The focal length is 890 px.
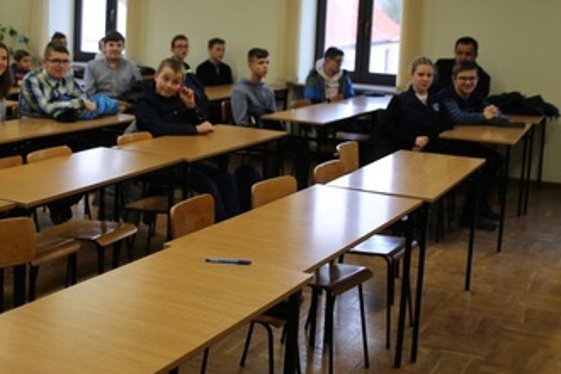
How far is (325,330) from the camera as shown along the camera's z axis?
165 inches

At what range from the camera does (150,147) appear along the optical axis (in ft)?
18.4

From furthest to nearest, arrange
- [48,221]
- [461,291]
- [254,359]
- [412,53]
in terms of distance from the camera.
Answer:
[412,53], [48,221], [461,291], [254,359]

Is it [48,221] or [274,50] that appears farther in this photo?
[274,50]

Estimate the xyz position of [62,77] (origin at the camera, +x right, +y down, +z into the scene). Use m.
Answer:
(-1.65, -0.83, 6.61)

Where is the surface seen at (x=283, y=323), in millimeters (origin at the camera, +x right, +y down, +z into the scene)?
(4, 508, 3423)

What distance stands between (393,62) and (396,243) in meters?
5.89

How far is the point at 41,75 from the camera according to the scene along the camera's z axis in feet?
21.5

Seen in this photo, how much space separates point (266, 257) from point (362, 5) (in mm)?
7386

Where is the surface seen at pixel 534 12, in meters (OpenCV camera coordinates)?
(2.53, -1.76, 9.13)

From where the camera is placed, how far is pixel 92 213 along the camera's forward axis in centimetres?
703

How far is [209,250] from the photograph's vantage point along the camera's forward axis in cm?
333

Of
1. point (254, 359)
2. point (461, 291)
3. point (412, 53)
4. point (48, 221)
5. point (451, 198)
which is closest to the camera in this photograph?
point (254, 359)

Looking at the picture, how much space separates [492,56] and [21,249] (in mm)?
6911

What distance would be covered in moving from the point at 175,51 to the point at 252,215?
20.7ft

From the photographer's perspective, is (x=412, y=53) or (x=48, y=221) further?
(x=412, y=53)

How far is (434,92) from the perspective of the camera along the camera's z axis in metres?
7.89

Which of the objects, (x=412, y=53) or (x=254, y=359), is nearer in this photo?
(x=254, y=359)

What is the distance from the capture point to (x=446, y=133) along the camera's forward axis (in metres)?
7.02

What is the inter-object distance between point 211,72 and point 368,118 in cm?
195

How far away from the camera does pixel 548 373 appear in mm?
4421

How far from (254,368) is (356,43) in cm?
675

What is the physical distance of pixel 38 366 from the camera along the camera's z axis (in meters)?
2.21
